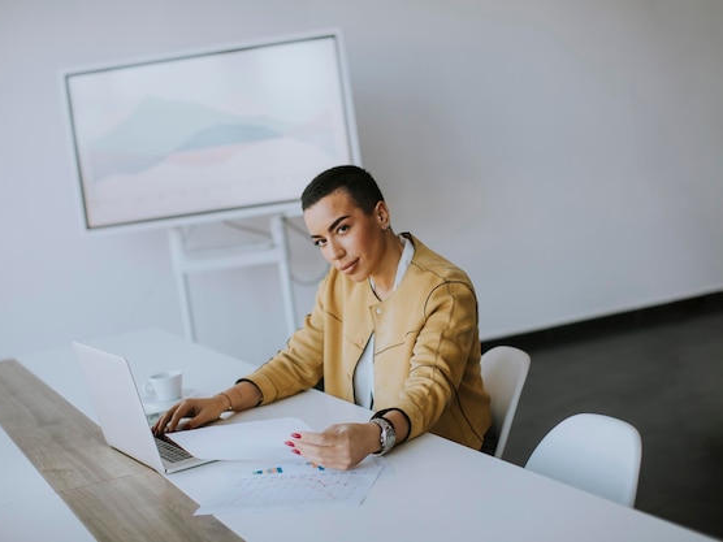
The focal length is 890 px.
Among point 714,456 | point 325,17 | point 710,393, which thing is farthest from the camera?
point 325,17

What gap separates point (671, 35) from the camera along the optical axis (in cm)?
540

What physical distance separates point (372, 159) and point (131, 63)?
1.45 meters

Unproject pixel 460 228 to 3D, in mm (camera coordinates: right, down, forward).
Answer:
(563, -243, 5041)

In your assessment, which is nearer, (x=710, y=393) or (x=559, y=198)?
(x=710, y=393)

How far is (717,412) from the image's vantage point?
3.62 metres

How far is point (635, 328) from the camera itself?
17.1ft

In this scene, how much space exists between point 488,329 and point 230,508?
12.6ft

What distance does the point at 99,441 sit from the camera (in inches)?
75.4

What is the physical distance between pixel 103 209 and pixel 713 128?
12.3 ft

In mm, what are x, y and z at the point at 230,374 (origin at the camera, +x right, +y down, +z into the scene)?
(-350, 279, 2376)

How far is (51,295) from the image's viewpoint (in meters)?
4.50

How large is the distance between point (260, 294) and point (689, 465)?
2466mm

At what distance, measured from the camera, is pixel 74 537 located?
4.61ft

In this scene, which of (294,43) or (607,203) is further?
(607,203)

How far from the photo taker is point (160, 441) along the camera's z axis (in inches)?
72.0

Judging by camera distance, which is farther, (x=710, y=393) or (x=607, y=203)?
(x=607, y=203)

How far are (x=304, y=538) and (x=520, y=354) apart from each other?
35.9 inches

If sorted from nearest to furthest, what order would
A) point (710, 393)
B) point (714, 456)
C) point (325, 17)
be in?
point (714, 456) < point (710, 393) < point (325, 17)

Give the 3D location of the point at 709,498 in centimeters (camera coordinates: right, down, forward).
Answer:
(111, 72, 284)

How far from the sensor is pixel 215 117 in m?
3.97

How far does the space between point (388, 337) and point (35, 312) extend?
3.01 meters

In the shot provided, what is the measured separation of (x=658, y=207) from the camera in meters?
5.42
